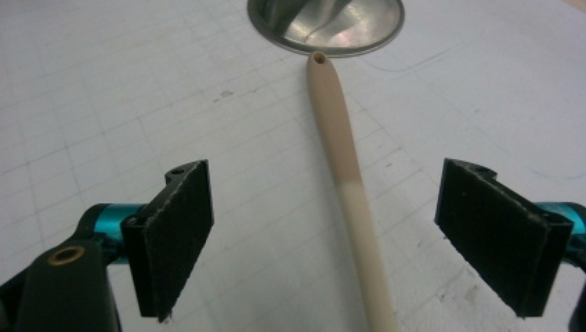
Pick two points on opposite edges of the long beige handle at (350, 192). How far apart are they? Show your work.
True size ~ 1.6 cm
Edges: (339, 196), (364, 189)
Apparent size = sqrt((364 - 339)**2 + (196 - 189)**2) = 26 px
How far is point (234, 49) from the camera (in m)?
0.251
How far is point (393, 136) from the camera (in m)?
0.207
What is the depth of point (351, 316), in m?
0.149
